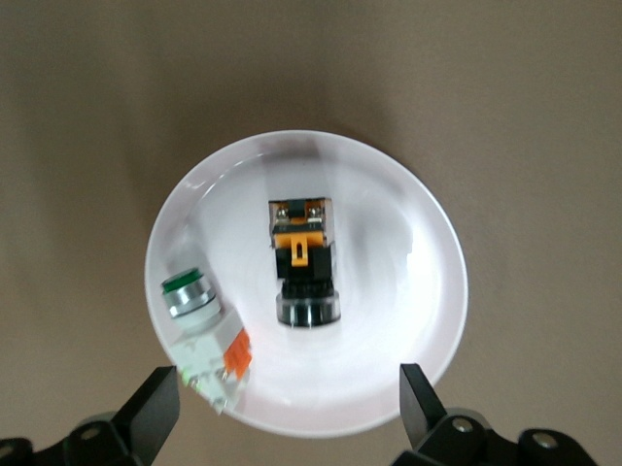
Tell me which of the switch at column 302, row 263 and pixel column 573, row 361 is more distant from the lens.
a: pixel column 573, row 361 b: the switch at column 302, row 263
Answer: a: pixel column 573, row 361
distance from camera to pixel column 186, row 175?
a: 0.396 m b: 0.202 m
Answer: b: 0.202 m
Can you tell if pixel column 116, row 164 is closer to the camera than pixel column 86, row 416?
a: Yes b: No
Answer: a: Yes
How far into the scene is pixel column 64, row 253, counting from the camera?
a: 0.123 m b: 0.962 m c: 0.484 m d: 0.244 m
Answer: d: 0.244 m
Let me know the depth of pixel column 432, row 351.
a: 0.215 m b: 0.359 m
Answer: a: 0.215 m
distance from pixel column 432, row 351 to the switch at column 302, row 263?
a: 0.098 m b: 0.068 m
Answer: a: 0.098 m
